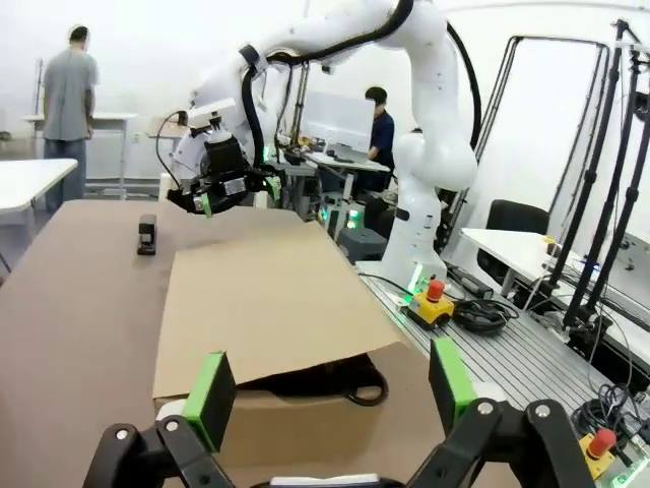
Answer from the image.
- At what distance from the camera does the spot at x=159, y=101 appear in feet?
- Estimated at 10.7 feet.
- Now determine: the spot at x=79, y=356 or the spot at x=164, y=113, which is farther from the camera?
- Farther: the spot at x=164, y=113
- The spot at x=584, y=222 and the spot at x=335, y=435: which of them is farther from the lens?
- The spot at x=584, y=222, by depth.
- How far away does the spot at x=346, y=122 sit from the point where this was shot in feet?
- 8.1 feet from the camera.
